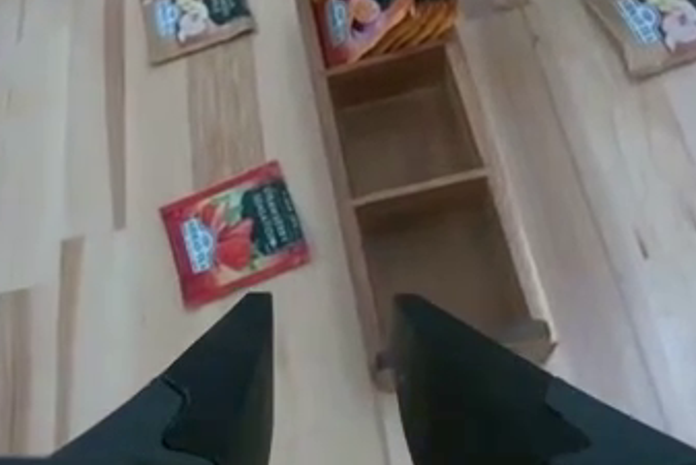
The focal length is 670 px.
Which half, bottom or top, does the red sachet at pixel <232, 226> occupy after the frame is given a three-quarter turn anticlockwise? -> Top
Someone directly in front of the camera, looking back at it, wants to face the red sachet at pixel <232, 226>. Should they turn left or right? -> Right
